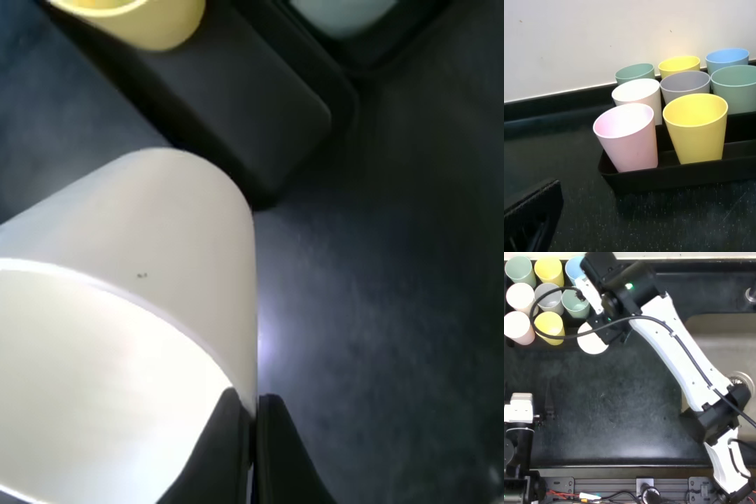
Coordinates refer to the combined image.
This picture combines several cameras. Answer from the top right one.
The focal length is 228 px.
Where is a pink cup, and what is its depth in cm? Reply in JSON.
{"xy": [625, 136], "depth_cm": 25.1}
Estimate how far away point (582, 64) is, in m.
0.519
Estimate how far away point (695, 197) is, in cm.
27.4
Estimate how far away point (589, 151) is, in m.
0.403
